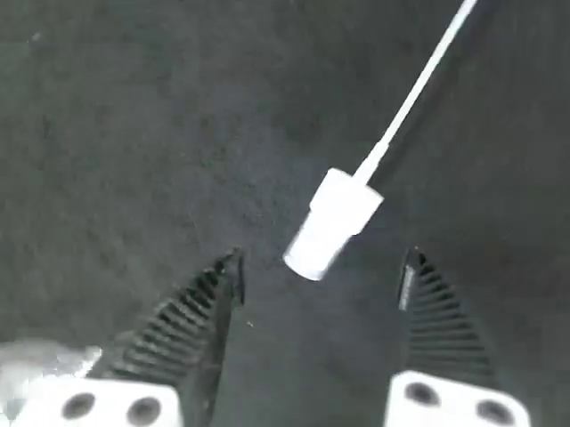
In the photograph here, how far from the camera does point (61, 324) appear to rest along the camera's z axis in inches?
7.47

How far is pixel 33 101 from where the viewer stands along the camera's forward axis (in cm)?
17.0

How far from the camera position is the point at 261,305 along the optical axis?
0.19 meters

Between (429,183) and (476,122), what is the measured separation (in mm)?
30

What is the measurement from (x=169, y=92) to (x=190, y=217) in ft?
0.17

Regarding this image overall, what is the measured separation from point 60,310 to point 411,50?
0.19 metres

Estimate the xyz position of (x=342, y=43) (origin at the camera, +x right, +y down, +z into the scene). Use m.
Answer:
(0.025, -0.066, 0.160)

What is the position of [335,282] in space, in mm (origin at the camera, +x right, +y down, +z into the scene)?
(25, 33, 183)

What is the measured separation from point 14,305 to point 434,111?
20.6 centimetres

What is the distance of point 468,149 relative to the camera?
0.548ft

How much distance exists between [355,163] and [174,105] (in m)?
0.08

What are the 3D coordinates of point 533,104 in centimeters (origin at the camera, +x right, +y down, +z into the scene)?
(10.2, -4.2, 16.2)

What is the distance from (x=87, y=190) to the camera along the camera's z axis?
177mm

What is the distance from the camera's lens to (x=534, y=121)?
16.3cm

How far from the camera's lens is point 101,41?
16.4 centimetres

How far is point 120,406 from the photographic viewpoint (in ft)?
0.25

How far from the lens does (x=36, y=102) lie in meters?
0.17

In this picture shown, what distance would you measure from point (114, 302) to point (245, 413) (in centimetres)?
8.3
